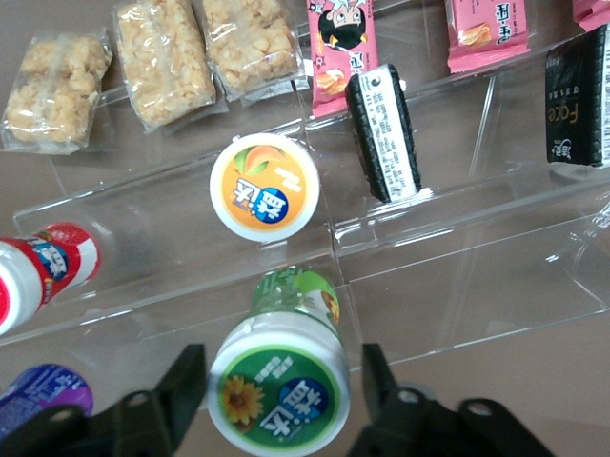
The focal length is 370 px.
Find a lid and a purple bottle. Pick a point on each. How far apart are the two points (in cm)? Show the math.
Lid: pixel (280, 368), depth ≈ 13.2 cm
Purple bottle: pixel (43, 395), depth ≈ 20.5 cm
Gap across the image ≈ 14.7 cm
Depth gap = 20.5 − 13.2 = 7.3 cm
Straight-line distance = √(gap across the image² + depth gap²) = √(14.7² + 7.3²) = 16.4 cm
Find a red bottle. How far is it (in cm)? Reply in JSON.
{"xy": [48, 271], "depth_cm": 22.2}
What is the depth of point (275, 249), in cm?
36.3
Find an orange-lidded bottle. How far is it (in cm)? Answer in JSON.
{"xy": [264, 188], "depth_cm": 18.1}
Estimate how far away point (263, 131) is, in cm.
34.0
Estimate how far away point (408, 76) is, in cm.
32.7
